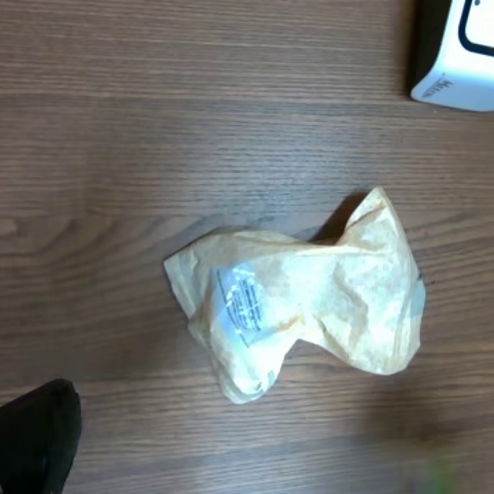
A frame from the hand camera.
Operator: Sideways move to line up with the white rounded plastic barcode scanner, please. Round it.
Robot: Maybe 0.13 meters right.
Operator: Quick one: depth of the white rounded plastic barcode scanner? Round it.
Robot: Looks like 0.33 meters.
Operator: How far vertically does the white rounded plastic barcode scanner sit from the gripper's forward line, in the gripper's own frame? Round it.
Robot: I'd say 0.07 meters up.
